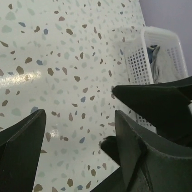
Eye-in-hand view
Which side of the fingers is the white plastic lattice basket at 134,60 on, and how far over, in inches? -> 6.0in to the right.
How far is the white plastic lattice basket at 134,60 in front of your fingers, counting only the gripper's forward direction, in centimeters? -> Roughly 34.6cm.
